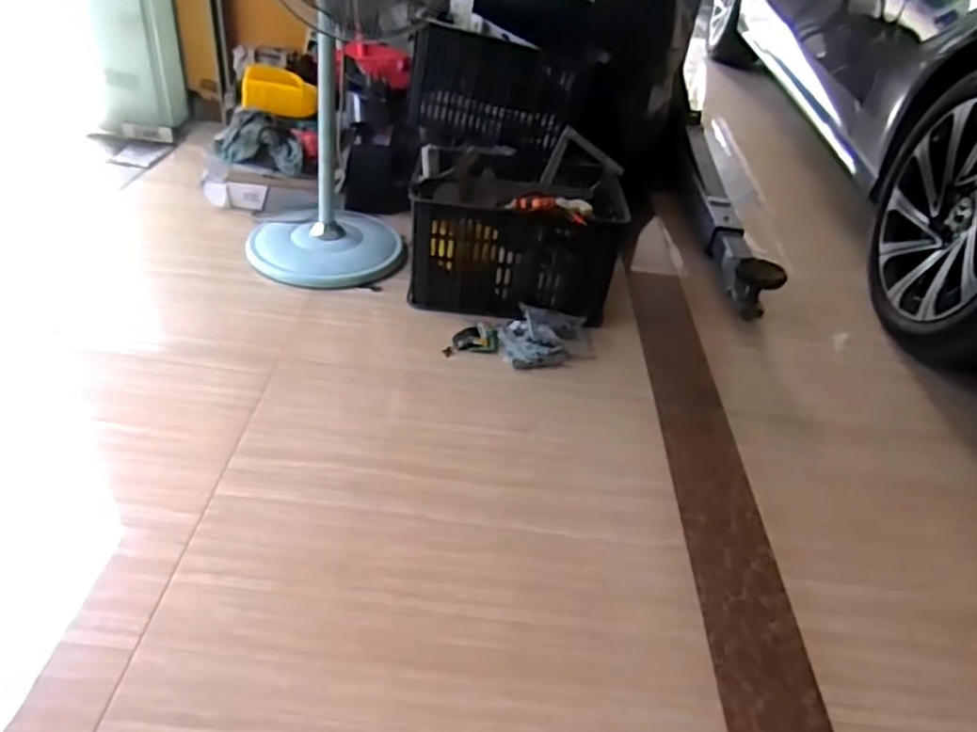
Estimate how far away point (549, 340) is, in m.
1.559
